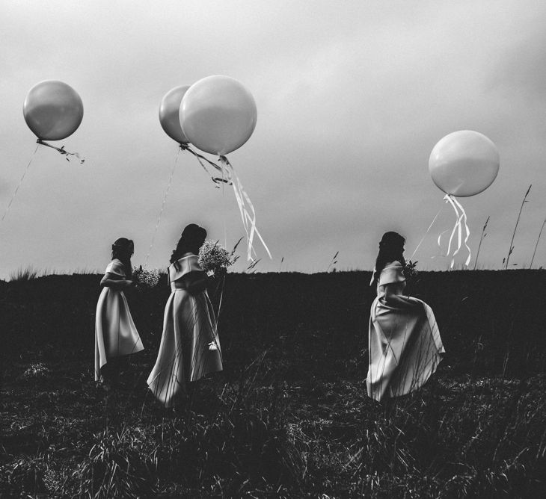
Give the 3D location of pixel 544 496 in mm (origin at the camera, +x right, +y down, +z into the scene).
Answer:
(1419, 1291, 2891)

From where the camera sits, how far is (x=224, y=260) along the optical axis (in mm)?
4379

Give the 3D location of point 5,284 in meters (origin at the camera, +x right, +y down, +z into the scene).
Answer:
(-5.48, 0.73, 11.35)

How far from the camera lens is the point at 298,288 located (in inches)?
404

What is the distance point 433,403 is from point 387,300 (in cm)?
156

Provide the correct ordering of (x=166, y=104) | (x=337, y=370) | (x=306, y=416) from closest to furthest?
(x=306, y=416)
(x=166, y=104)
(x=337, y=370)

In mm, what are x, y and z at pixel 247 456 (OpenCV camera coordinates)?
(-143, 1184, 3170)

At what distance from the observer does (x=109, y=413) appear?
381 cm

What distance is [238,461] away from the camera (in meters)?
3.12

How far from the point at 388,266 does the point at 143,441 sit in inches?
106

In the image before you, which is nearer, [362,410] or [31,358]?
[362,410]

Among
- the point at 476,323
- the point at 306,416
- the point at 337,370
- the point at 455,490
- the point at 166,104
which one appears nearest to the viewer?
the point at 455,490

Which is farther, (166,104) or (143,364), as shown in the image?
(143,364)

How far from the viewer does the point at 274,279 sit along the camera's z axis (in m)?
10.7

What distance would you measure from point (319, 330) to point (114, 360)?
3.94 meters

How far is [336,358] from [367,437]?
4578 mm

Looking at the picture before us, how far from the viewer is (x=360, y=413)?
4820mm

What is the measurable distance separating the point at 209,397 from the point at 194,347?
592mm

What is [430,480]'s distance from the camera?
2.99 metres

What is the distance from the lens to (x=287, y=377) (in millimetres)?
7016

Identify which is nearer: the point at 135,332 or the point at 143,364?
the point at 135,332

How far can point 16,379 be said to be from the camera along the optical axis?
691 centimetres

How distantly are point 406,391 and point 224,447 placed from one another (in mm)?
2103
